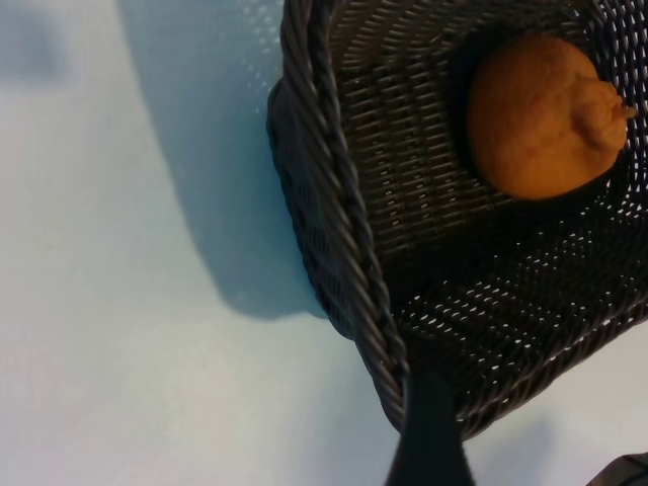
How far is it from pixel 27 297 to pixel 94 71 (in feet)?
0.365

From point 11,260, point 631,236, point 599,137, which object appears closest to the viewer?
point 11,260

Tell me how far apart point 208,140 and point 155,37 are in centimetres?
5.6

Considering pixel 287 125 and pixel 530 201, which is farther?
pixel 530 201

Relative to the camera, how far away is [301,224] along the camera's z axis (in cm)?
29.6

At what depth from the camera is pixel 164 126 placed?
0.270 metres

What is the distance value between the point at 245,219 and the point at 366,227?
104 mm

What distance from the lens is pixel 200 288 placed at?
293mm

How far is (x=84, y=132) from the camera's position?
25.1 cm

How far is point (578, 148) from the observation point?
31.4 centimetres

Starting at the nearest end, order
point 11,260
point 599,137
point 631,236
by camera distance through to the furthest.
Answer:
point 11,260
point 599,137
point 631,236

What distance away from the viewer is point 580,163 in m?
0.320

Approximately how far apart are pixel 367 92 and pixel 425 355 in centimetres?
15.7

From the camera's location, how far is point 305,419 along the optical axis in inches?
13.50

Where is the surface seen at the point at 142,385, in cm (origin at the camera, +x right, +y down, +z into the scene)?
(-10.2, 8.4, 28.4)

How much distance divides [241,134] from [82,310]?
0.403 ft

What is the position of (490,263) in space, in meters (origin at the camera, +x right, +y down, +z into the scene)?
(0.111, 0.023, 0.364)

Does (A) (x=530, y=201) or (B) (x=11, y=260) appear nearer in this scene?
(B) (x=11, y=260)

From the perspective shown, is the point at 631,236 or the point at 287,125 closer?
the point at 287,125

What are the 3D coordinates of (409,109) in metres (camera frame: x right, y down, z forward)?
(0.049, -0.075, 0.329)

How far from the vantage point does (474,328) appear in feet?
1.010

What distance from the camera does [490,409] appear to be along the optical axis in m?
0.263

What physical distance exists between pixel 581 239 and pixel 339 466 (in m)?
0.231
